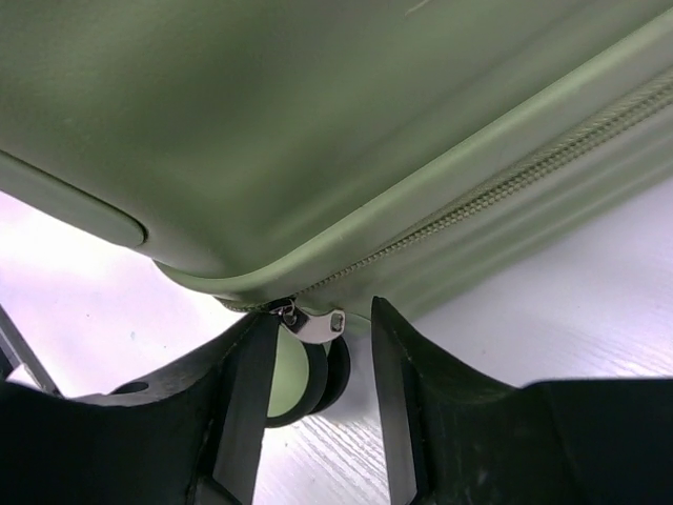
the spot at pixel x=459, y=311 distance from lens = 22 cm
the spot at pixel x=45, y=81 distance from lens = 6 cm
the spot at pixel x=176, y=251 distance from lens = 10 cm
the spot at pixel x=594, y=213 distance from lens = 20 cm
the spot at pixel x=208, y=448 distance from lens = 7 cm
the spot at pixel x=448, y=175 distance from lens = 10 cm
